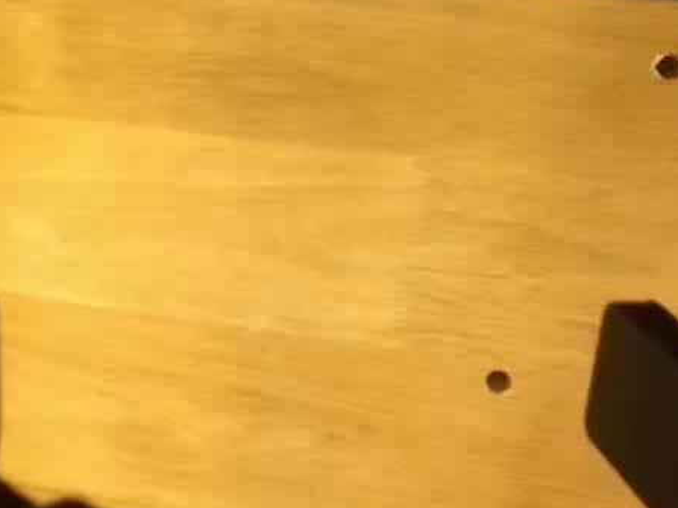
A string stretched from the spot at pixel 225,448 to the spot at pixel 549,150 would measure 17.5 centimeters.
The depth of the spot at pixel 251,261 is 45.4 centimeters.
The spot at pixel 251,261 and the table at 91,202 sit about 7.0 centimeters from each other.
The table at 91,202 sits 44.9 centimeters from the camera.
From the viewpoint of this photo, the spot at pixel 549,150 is 44.3 centimeters away.
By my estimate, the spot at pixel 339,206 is 44.9 centimeters from the camera.
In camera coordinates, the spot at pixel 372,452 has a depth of 47.0 centimeters.
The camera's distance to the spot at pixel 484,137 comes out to 44.3 centimeters.
